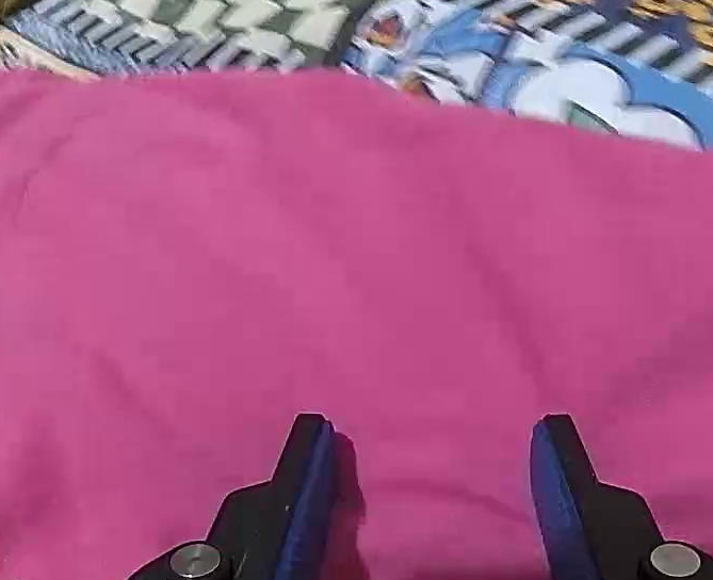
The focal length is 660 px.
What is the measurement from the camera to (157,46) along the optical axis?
0.694 ft

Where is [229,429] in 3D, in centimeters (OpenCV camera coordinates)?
(-2.3, 2.5, 11.7)

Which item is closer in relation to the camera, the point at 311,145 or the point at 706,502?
the point at 706,502

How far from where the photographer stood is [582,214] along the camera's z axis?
122 millimetres

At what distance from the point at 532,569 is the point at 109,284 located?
104 millimetres

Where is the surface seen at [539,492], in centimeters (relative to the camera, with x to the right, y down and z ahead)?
(2.9, 3.3, 10.0)

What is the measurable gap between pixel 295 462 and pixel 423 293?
4.0 centimetres

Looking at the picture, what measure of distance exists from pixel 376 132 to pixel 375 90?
0.058 ft

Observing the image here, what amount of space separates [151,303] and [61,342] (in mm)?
23

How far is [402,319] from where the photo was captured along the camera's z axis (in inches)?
4.76

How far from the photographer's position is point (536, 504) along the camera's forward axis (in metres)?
0.102

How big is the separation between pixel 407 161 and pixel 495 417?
2.23 inches

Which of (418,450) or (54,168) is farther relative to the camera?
(54,168)

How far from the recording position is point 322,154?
0.141 m

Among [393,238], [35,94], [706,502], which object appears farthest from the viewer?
[35,94]

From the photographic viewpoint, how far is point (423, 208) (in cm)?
12.9

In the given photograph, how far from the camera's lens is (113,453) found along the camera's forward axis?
11.7 centimetres

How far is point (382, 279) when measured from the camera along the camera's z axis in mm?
125

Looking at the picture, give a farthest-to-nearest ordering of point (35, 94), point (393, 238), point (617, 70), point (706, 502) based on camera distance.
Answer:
point (35, 94)
point (617, 70)
point (393, 238)
point (706, 502)

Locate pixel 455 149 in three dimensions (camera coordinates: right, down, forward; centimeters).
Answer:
(2.1, -3.0, 13.6)

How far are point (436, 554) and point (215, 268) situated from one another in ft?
0.236

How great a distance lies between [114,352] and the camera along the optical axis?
0.130 metres

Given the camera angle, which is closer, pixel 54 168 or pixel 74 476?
pixel 74 476
